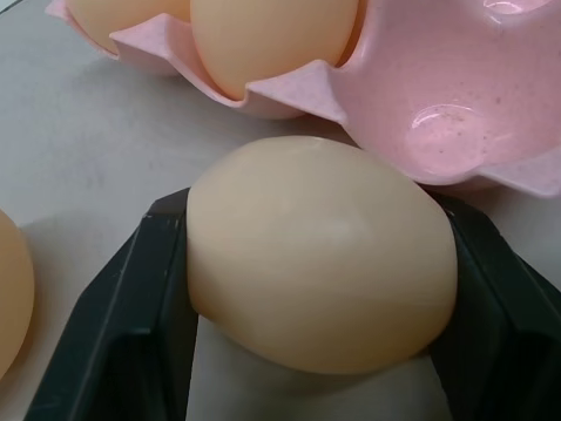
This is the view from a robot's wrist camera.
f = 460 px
Question: Locate a pale orange-tan loose egg with one point.
Answer: column 323, row 252

